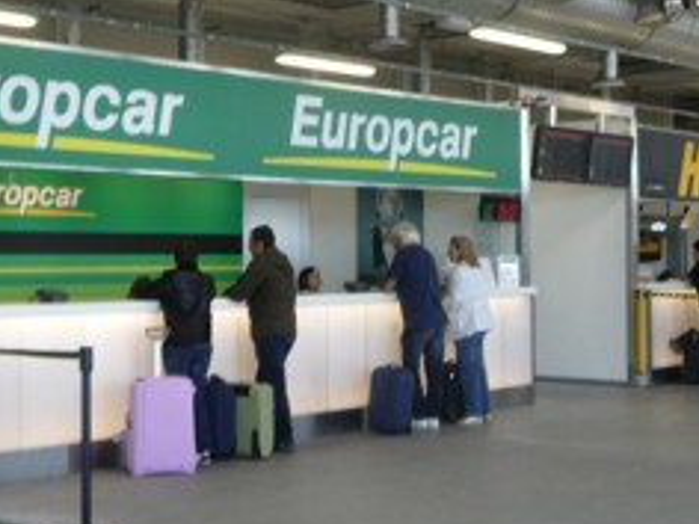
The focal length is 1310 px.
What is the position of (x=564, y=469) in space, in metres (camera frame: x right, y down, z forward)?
(1.38, 1.33, 8.54)

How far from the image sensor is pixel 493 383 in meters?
11.9

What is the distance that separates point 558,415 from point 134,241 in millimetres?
5281

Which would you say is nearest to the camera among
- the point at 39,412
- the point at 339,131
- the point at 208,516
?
the point at 208,516

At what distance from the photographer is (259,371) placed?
371 inches

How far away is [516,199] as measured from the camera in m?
13.0

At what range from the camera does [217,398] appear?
346 inches

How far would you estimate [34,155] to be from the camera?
8498 mm

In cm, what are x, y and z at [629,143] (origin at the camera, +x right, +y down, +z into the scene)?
(291, -124, 1369)

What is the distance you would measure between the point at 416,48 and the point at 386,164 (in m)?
7.63

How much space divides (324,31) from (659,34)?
6.33 m

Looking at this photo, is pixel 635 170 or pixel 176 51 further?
pixel 176 51

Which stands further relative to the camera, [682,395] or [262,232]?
[682,395]

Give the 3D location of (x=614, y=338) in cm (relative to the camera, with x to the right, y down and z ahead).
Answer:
(277, 80, 1386)

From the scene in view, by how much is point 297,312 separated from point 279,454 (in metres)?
1.28

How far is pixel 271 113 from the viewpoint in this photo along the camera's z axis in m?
10.1

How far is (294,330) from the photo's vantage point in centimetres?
942

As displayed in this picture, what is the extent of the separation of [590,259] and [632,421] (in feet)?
11.1

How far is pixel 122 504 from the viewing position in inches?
287

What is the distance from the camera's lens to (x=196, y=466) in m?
8.56

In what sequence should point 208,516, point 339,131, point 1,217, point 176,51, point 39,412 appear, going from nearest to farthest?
point 208,516 → point 39,412 → point 339,131 → point 1,217 → point 176,51

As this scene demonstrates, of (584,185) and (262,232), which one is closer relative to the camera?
(262,232)

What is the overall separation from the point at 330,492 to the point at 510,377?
4.74m
